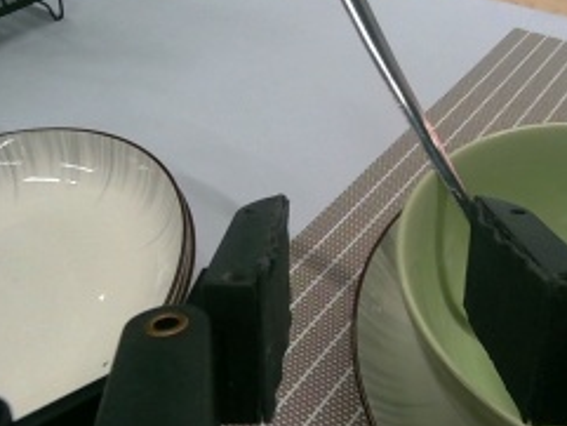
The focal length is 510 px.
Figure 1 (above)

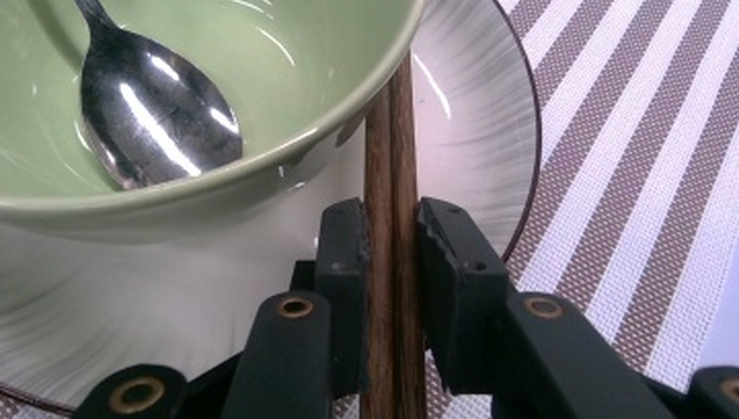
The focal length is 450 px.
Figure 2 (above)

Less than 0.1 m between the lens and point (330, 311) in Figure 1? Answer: no
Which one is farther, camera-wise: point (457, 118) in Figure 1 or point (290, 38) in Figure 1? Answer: point (290, 38) in Figure 1
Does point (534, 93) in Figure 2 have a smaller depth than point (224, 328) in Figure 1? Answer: no
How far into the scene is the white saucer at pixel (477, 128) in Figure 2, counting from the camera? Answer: 0.146 m
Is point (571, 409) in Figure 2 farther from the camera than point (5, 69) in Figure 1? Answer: no
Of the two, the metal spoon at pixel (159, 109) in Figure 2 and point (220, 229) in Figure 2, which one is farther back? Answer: point (220, 229) in Figure 2
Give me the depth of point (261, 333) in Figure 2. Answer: 0.061 m
